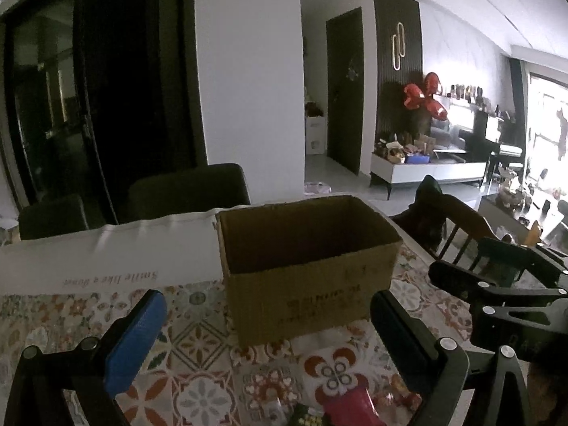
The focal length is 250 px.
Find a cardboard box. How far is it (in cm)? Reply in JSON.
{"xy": [305, 266], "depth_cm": 26.1}
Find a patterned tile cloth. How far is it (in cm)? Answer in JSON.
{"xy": [196, 383], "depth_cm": 27.6}
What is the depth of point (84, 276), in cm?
45.7
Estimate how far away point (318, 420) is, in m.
0.215
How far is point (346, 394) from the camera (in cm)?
23.0
